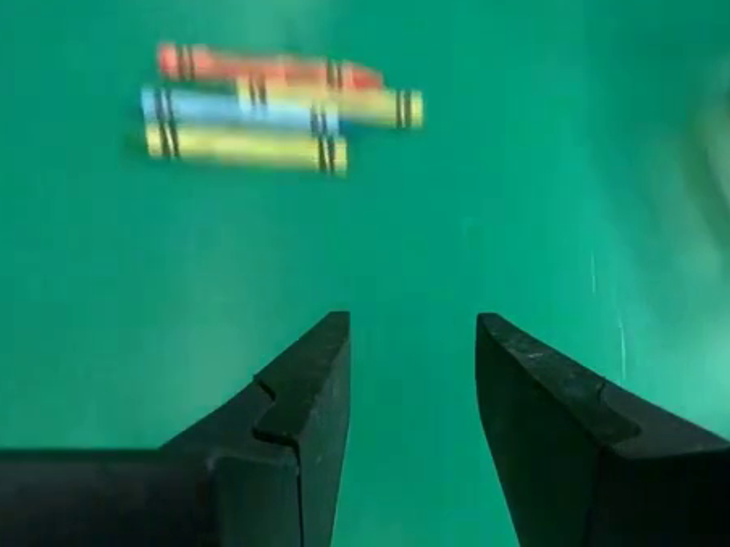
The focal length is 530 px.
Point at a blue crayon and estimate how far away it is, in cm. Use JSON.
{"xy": [180, 105], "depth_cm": 20.5}
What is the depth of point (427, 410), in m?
0.192
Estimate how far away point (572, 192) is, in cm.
23.1
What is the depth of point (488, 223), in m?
0.219
